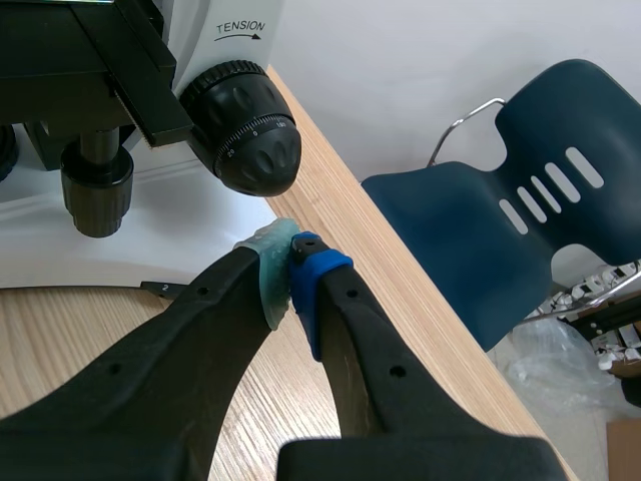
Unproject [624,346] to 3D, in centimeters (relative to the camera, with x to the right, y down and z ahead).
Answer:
(109.6, 39.7, 142.4)

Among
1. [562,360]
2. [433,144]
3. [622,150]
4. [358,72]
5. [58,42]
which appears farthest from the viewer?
[562,360]

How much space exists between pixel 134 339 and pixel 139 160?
0.187 m

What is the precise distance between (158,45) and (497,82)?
3.438 ft

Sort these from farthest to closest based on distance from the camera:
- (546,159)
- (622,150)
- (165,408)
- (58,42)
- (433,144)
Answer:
(433,144) → (546,159) → (622,150) → (58,42) → (165,408)

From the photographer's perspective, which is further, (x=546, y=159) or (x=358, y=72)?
(x=358, y=72)

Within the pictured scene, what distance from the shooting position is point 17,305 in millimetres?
228

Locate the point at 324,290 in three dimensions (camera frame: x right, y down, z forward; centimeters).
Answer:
(-0.1, 1.3, 9.7)

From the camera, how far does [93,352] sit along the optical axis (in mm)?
233

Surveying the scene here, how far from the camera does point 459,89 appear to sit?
1.029m

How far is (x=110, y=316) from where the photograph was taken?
0.812 feet

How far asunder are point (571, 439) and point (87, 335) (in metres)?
1.577

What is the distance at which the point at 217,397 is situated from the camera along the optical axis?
91 mm

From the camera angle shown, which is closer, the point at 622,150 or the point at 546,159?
the point at 622,150

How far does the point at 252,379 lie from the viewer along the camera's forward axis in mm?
267

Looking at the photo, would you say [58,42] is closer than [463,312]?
Yes

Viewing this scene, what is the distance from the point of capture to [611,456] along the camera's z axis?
1347 millimetres

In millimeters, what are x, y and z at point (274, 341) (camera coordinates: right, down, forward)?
(-38, 75, 288)

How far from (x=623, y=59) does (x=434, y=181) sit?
1.666 ft

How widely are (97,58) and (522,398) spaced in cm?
150.5

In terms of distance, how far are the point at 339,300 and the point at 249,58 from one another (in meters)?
0.160

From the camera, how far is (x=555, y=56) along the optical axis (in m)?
0.920

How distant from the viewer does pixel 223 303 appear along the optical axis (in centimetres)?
8.9
